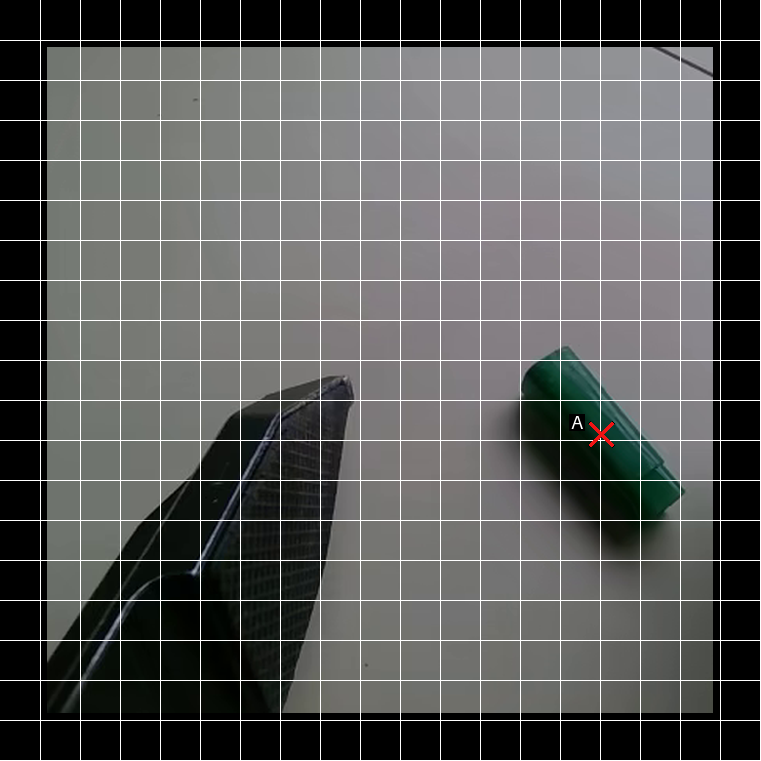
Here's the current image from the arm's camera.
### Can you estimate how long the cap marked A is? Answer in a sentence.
Based on the photo, the length of the cap marked A is estimated at 0.032 meters.

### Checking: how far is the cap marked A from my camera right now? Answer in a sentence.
The depth of the cap marked A is 0.103 meters.

